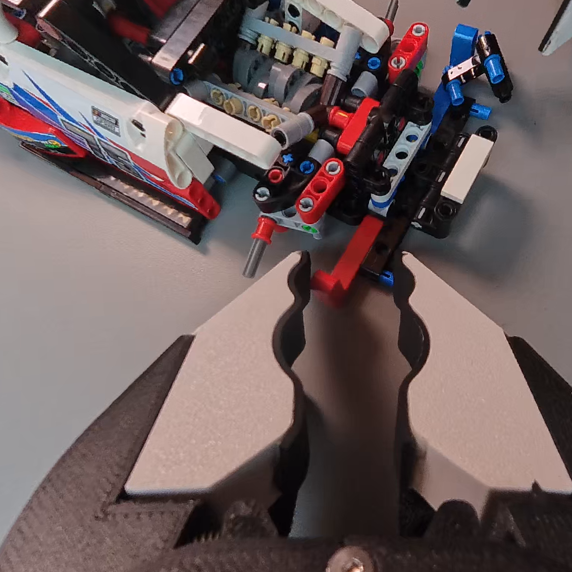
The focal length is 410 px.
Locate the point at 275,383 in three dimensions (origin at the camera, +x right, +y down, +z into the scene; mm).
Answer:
(-1, 20, 83)

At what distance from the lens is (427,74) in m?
0.173

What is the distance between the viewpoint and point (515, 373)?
0.077m

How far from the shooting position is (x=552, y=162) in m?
0.147

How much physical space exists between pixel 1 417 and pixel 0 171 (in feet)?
0.368

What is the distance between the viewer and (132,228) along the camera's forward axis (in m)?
0.186

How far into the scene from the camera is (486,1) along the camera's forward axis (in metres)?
0.176

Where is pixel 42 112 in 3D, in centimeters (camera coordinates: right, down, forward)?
(-8.6, -6.3, 16.7)

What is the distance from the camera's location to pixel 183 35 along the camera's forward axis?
0.139 meters

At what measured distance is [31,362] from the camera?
0.586 ft

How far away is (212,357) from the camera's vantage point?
0.301 ft

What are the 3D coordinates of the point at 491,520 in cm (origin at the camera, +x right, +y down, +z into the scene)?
(3.2, 3.7, 5.9)

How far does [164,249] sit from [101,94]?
59 millimetres

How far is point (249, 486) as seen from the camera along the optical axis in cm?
6.8
